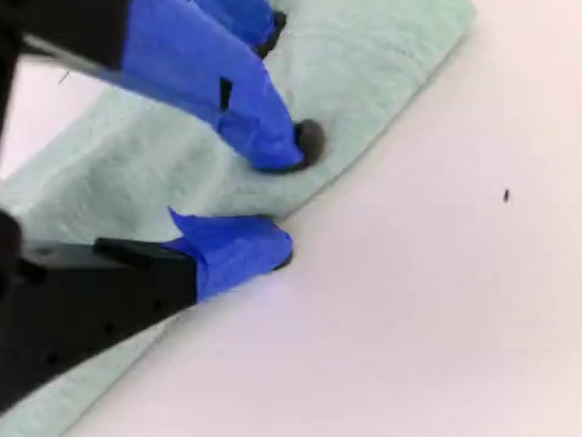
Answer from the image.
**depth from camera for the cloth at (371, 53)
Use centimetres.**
15.6

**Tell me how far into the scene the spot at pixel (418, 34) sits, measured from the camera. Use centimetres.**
15.5

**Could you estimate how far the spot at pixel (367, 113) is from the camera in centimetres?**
15.7

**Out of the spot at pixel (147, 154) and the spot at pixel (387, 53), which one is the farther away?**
spot at pixel (147, 154)

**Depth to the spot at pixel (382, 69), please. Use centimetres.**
15.5

